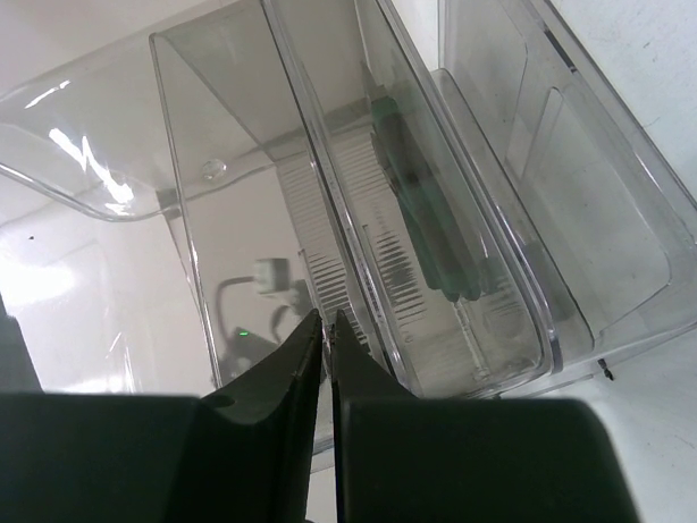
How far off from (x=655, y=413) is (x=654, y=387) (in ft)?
0.06

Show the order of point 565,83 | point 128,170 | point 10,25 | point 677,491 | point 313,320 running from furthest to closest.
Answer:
1. point 10,25
2. point 128,170
3. point 677,491
4. point 565,83
5. point 313,320

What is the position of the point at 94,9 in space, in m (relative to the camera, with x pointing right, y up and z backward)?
(-0.290, 0.287, -0.504)

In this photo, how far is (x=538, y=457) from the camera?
31 mm

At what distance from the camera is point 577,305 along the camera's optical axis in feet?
0.85

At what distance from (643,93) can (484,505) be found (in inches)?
6.50

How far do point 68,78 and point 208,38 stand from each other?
84 millimetres

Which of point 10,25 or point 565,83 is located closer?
point 565,83

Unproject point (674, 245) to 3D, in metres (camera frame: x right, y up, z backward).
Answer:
(0.116, 0.006, -0.158)

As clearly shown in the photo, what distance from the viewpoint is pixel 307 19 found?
0.24 meters

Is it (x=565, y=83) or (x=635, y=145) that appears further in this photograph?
(x=565, y=83)

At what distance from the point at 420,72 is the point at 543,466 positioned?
19.6 cm

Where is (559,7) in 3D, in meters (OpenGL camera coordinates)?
(0.083, 0.100, -0.176)

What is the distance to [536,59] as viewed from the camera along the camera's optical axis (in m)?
0.20

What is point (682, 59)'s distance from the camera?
0.418 feet

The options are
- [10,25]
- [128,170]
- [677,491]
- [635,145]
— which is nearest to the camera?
[635,145]

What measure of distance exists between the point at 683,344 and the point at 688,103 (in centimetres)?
9.7

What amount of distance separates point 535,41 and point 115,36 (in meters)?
0.55

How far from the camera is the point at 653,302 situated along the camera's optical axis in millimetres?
180

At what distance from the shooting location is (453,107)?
0.34 meters

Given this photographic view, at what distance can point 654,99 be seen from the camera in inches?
5.64

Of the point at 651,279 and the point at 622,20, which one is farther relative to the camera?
the point at 651,279

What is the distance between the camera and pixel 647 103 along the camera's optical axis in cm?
14.8
